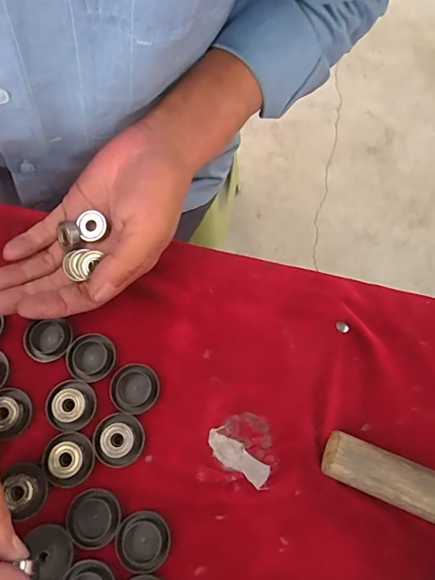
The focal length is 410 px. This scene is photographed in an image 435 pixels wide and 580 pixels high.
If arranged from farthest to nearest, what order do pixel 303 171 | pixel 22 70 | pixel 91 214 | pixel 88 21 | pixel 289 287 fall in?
pixel 303 171, pixel 289 287, pixel 91 214, pixel 22 70, pixel 88 21

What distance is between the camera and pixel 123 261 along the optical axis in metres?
0.261

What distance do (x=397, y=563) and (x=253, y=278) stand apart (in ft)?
0.677

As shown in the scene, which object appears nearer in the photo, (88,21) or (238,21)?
(88,21)

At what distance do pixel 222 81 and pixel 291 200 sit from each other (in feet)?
2.804

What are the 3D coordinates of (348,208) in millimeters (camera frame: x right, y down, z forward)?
(358, -223, 1119)

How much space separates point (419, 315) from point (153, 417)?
0.206 metres

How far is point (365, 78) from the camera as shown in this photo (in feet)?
4.371

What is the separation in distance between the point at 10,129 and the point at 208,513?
0.293 m

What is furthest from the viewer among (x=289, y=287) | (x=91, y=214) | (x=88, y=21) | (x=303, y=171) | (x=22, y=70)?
(x=303, y=171)

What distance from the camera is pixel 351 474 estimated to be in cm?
24.6

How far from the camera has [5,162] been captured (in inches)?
12.91

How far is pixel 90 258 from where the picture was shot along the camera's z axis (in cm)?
27.6

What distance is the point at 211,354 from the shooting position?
0.294 m

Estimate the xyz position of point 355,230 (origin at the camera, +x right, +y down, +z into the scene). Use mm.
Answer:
(375, -160, 1111)

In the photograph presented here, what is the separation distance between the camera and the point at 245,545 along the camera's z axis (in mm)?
258

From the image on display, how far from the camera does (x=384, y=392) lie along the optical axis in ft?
0.940

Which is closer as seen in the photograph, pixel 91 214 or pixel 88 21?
pixel 88 21

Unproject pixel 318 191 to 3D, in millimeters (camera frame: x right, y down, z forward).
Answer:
(282, -274, 1141)

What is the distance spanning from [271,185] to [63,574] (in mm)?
1042

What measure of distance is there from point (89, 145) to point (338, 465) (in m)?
0.289

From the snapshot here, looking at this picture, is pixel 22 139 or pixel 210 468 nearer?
pixel 210 468

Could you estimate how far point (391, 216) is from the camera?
111.9 cm
